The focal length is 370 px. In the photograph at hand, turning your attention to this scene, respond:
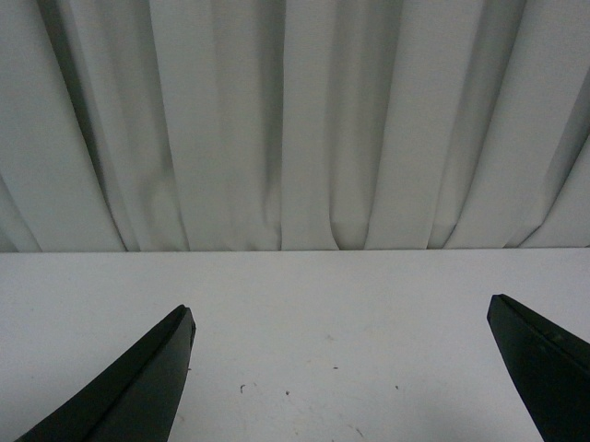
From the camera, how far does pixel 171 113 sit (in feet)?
1.391

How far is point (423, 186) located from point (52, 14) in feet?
1.576

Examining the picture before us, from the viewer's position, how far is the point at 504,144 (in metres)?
0.448

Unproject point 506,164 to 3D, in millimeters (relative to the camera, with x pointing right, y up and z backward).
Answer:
(270, 78, -465)

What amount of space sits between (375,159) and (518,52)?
19.2 centimetres

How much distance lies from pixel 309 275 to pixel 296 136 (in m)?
0.194

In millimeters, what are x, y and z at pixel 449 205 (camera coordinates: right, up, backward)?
(218, 28, -519)

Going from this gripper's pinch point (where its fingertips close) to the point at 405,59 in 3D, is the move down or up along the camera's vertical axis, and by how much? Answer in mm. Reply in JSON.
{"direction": "up", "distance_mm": 202}

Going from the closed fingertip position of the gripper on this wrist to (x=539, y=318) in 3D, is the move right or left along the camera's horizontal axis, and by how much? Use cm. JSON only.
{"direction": "right", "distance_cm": 4.8}

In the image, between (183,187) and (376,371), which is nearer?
(376,371)

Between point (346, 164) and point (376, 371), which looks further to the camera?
point (346, 164)

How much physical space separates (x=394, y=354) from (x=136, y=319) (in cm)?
30.9

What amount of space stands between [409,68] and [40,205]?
516mm

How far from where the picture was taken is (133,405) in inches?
2.98

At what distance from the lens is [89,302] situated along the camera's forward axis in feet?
1.556

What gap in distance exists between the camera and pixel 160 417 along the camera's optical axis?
85 millimetres

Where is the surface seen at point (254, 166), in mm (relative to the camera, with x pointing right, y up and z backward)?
(-53, 77, -478)

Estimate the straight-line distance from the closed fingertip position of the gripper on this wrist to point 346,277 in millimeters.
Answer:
423

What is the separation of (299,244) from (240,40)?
0.943 feet

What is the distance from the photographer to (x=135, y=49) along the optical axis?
15.78 inches

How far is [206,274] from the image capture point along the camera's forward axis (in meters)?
0.521

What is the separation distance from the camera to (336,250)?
1.859ft

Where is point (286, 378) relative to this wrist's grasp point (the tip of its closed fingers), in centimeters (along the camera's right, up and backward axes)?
(-1.7, -13.6, -27.8)

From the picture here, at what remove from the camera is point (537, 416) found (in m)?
0.081

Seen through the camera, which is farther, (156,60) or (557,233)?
(557,233)
